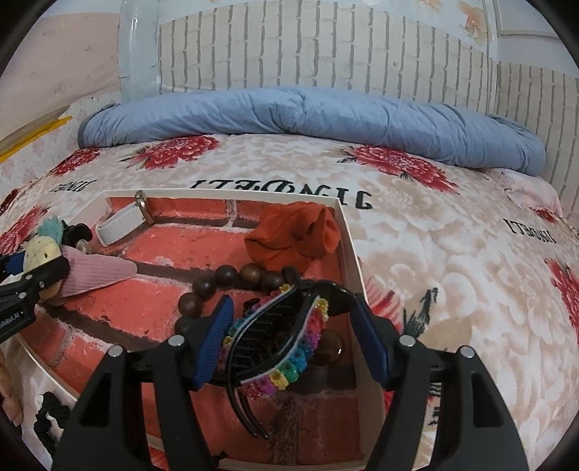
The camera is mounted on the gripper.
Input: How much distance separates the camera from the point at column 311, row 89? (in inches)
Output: roughly 24.0 inches
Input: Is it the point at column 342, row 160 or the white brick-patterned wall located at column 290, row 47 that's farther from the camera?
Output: the white brick-patterned wall located at column 290, row 47
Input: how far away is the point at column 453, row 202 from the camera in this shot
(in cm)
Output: roughly 31.9 centimeters
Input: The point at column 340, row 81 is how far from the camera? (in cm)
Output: roughly 80.5 centimeters
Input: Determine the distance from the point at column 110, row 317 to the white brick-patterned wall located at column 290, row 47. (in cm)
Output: roughly 109.8 centimeters
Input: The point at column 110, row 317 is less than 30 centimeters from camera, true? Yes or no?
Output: yes
